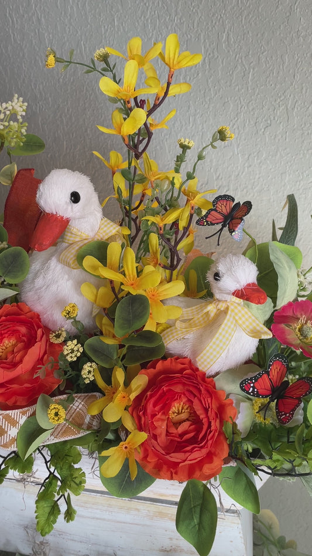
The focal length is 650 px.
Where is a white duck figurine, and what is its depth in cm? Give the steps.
Location: (60, 260)
Opposite edges: (54, 329), (72, 172)
Span in the image = √((72 - 54)² + (329 - 172)²) = 158 px
True span ≈ 14.5 cm
Depth = focal length · true span / span in the image = 650 · 14.5 / 158 = 59.7 cm
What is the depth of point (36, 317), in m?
0.59
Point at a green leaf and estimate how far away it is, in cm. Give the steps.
Location: (284, 275)
Opposite edges: (272, 241), (288, 301)
Span in the image = √((288 - 272)² + (301 - 241)²) = 62 px
True span ≈ 5.4 cm
Depth = focal length · true span / span in the image = 650 · 5.4 / 62 = 56.6 cm
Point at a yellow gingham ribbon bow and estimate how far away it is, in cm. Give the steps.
Location: (221, 333)
Opposite edges: (161, 335), (257, 320)
Span in the image = √((257 - 161)² + (335 - 320)²) = 97 px
True span ≈ 8.3 cm
Depth = focal length · true span / span in the image = 650 · 8.3 / 97 = 55.6 cm
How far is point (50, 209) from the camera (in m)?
0.59
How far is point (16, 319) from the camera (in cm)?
58.3
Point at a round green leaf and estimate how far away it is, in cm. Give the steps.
Location: (125, 481)
Opposite edges: (99, 475), (152, 484)
Span in the image = √((152 - 99)² + (484 - 475)²) = 54 px
True span ≈ 4.7 cm
Depth = focal length · true span / span in the image = 650 · 4.7 / 54 = 56.6 cm
